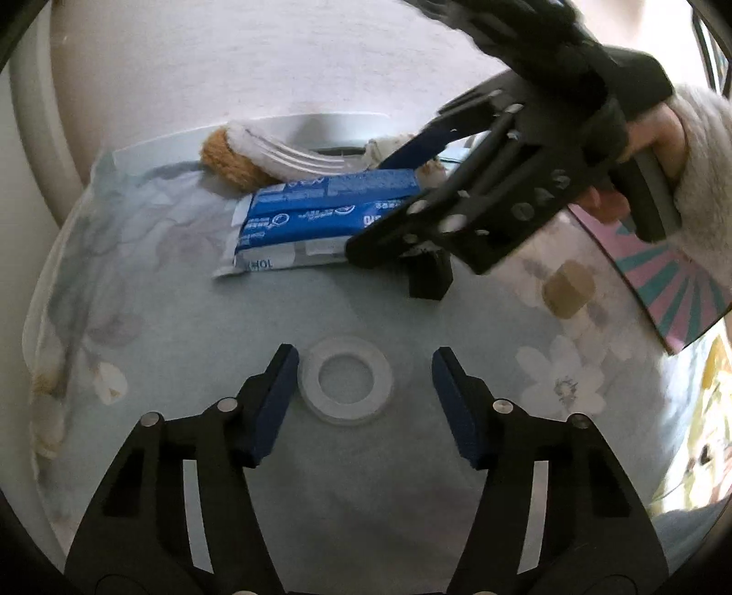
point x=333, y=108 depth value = 22 cm
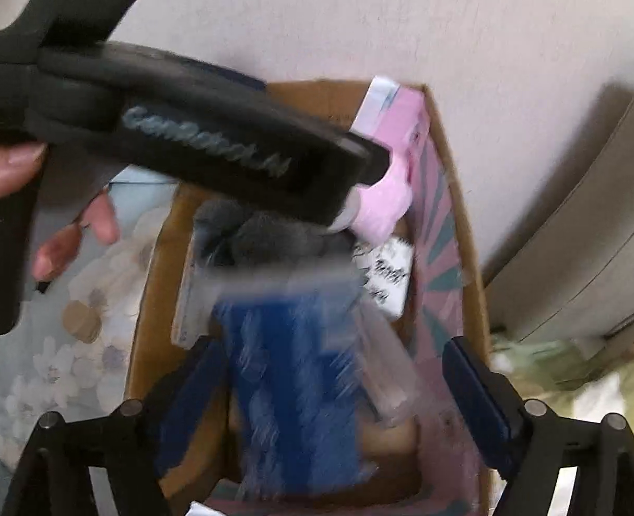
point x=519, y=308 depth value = 36 cm
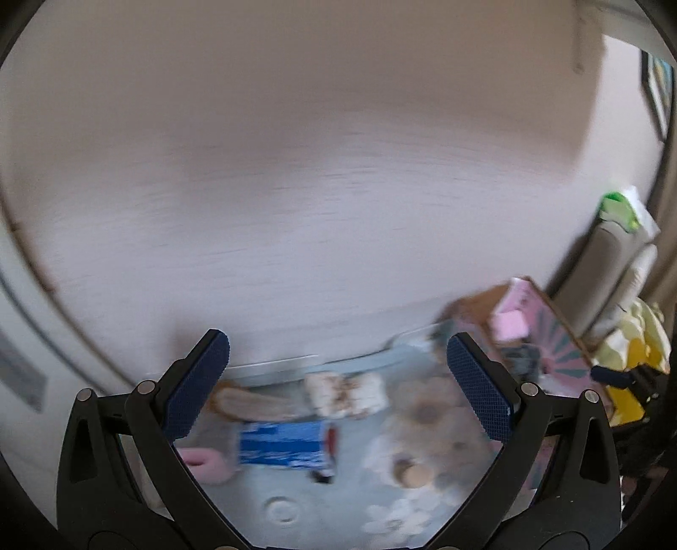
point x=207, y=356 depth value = 9 cm
